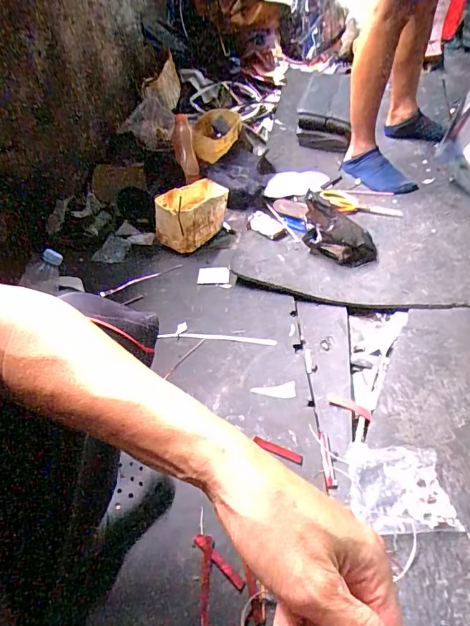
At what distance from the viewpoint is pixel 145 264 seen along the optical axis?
98.0 cm

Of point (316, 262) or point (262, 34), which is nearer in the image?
point (316, 262)

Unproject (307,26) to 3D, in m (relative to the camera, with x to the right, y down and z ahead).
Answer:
(0.293, -1.161, 1.732)

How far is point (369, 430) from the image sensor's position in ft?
2.25

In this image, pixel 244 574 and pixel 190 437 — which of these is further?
pixel 244 574

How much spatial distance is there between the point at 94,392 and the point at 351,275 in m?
0.82

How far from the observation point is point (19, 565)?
347 millimetres

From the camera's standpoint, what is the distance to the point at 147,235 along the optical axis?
3.432ft

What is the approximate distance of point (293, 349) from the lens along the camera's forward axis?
2.617 feet

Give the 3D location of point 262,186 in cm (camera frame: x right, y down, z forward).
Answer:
(7.7, -35.3, 117.7)

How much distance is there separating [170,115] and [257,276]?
0.73 m

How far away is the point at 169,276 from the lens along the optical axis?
3.090 feet

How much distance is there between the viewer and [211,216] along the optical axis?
1009 mm

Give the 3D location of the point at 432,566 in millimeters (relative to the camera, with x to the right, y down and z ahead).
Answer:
(253, 326, 539)

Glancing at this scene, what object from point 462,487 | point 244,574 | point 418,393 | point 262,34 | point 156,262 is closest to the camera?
point 244,574

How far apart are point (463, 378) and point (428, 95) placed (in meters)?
1.24

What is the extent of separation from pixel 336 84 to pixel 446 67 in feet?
2.26

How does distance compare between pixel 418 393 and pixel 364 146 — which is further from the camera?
pixel 364 146

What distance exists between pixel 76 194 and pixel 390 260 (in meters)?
0.77

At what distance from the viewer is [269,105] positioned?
153.6 cm

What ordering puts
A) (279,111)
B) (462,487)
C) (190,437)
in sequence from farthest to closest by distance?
1. (279,111)
2. (462,487)
3. (190,437)

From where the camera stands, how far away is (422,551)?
55.0 centimetres

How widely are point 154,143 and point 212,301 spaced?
1.987 ft
